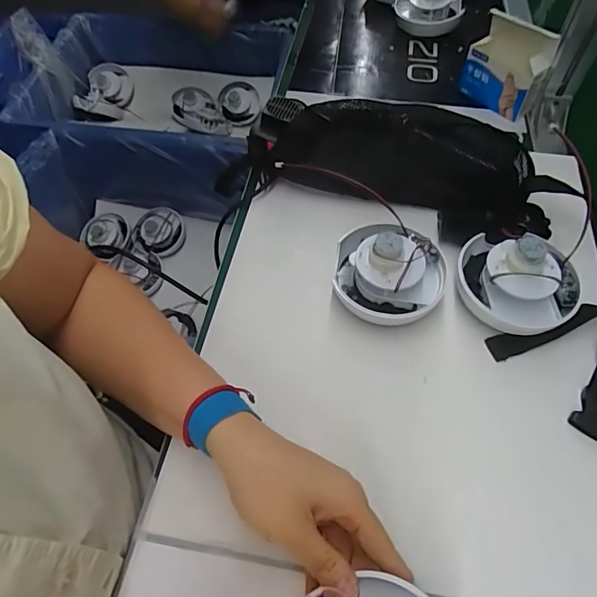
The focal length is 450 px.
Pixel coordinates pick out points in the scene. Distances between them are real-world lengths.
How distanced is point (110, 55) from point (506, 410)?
4.083 ft

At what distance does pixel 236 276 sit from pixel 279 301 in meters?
0.061

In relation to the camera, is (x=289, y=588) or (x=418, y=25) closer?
(x=289, y=588)

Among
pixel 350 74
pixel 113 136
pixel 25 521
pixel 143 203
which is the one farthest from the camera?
pixel 143 203

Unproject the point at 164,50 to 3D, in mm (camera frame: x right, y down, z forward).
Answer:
(-353, -656, 1171)

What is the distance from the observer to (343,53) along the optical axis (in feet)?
2.354

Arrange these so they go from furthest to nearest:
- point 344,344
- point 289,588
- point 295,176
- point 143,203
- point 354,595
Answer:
point 143,203 > point 295,176 > point 344,344 > point 289,588 > point 354,595

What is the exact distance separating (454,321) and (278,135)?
29.6cm

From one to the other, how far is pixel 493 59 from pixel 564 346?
390 millimetres

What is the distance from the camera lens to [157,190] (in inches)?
36.42

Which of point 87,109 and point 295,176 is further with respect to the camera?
point 87,109

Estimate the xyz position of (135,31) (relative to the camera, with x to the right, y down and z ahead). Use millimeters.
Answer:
(-421, -688, 1143)

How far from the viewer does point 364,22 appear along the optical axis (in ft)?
2.559

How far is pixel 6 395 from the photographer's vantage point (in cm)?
22.2

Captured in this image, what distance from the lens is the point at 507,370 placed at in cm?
40.3

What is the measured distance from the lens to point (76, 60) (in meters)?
1.103

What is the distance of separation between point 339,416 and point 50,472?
0.805 feet

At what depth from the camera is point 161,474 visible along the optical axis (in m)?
0.359

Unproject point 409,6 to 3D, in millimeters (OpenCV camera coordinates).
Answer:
(180, -472, 709)

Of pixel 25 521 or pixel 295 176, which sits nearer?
pixel 25 521

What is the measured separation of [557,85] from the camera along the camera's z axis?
1.816 ft

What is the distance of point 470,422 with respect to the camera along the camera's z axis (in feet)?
1.280

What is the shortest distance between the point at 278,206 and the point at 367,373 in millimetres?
229
